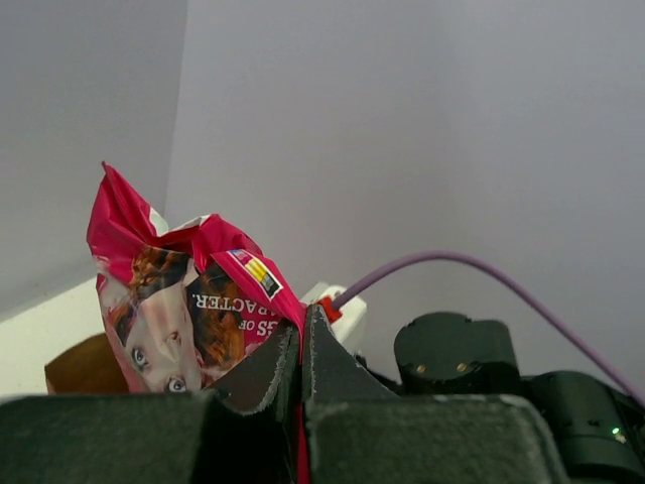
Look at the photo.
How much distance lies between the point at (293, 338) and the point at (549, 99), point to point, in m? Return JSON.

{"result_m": 0.502}

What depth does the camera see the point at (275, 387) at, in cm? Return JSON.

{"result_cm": 7.5}

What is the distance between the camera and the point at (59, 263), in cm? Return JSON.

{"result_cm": 69.6}

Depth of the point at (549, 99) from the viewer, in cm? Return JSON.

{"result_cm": 47.3}

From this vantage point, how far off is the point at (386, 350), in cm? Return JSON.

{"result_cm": 74.7}

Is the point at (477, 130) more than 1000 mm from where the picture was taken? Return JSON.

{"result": false}

